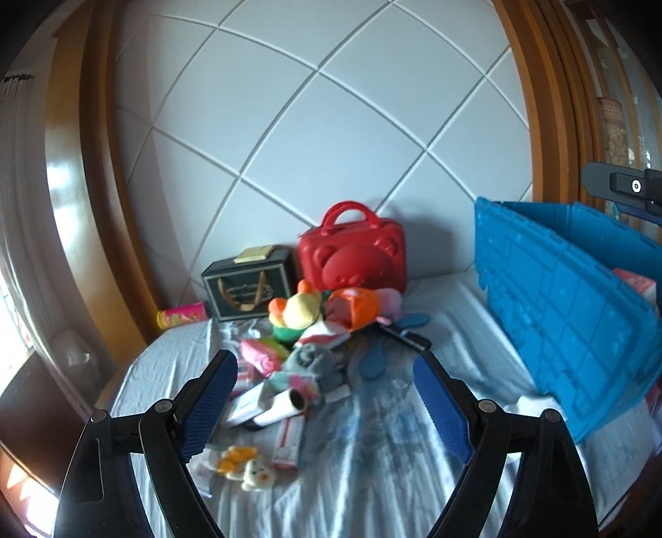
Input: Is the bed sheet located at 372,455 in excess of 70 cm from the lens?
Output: No.
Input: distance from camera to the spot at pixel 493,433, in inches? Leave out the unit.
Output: 2.1
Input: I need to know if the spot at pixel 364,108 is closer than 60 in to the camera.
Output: Yes.
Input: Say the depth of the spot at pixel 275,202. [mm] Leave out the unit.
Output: 759
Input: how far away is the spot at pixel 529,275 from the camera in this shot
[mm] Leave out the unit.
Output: 333
